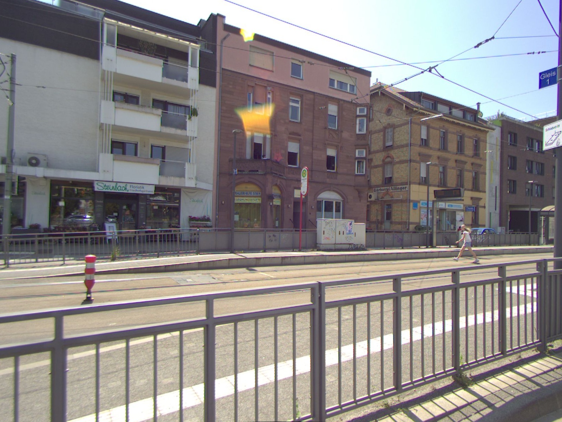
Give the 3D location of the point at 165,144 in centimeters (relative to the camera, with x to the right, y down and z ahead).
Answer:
(-729, -406, 2210)

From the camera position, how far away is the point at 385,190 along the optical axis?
3616 cm

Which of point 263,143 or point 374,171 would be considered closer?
point 263,143

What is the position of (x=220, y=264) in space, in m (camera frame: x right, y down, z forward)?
(-1.94, 1.66, 11.11)

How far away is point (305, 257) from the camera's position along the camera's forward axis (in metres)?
12.9

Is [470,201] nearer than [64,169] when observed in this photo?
No

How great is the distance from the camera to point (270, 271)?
1015 cm

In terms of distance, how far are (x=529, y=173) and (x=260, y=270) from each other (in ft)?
164

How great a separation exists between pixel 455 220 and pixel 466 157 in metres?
7.10

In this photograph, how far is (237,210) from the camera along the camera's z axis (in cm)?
2458

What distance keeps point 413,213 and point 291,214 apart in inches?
522

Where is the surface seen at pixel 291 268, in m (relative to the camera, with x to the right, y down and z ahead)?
(0.33, 1.73, 10.85)

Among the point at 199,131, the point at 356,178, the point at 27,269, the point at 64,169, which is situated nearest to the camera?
the point at 27,269

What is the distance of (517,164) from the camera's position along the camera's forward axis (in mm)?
44349

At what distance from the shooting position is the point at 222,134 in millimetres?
23960

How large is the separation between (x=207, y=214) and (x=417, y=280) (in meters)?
16.5

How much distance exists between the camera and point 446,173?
36973mm

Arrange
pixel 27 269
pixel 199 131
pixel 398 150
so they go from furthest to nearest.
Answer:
pixel 398 150 > pixel 199 131 > pixel 27 269

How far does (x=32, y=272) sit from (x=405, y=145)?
32.5 m

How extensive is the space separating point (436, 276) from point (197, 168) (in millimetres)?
17097

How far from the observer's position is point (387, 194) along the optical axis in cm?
3599

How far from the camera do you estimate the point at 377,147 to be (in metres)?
37.3

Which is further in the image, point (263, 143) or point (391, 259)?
point (263, 143)
